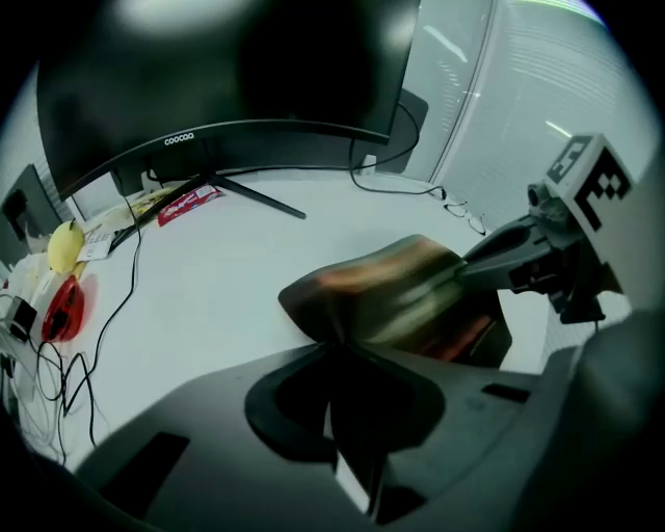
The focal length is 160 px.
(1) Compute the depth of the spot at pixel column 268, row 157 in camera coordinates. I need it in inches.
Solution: Around 11.8 inches
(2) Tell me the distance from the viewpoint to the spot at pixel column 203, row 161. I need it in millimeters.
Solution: Around 233 millimeters
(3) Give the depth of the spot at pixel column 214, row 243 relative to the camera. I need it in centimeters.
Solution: Around 16.2 centimeters
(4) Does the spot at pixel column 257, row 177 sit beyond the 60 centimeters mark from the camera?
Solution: No
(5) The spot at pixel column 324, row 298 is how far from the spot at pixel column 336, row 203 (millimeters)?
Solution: Around 197 millimeters
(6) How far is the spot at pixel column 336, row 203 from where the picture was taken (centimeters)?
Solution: Around 27.0 centimeters
